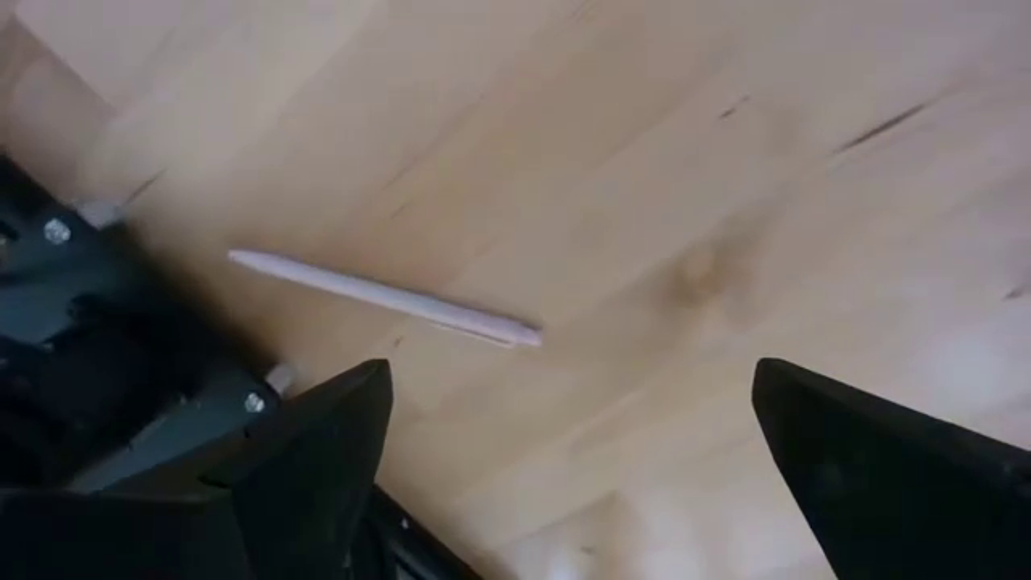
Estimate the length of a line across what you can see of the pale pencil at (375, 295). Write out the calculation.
Physical span: about 14.9 cm
Edges: (227, 256), (541, 339)
Span in pixels = sqrt((541 - 227)^2 + (339 - 256)^2) = 325 px
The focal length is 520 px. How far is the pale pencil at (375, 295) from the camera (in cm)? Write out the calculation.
Depth = focal length * physical span / span in pixels = 520 * 14.9 / 325 = 23.8 cm
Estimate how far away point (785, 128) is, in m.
0.187
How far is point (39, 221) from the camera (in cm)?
22.0
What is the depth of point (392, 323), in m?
0.245
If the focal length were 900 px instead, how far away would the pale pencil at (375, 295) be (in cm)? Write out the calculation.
Depth = focal length * physical span / span in pixels = 900 * 14.9 / 325 = 41.3 cm
